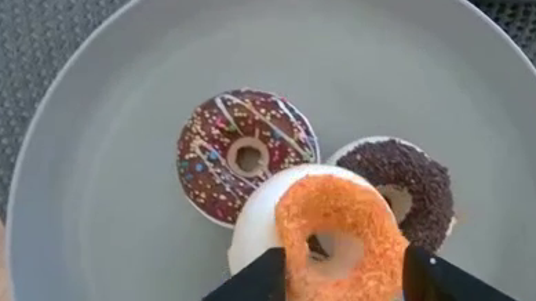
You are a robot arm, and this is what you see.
To list the brown sprinkled donut at column 245, row 155 after the orange-iced donut at column 338, row 253 when naming things across the image from one edge to the other, which edge, left or right, do you begin at?
=> Right
Viewing this photo on a small screen that starts at the top and scrolls down, which of the orange-iced donut at column 338, row 253 or the brown sprinkled donut at column 245, row 155 comes into view last?
=> The orange-iced donut
Suppose I rotate this shot 90° counterclockwise to make it portrait. Will the orange-iced donut at column 338, row 253 sit higher or lower in the frame than the brown sprinkled donut at column 245, row 155?
=> Higher
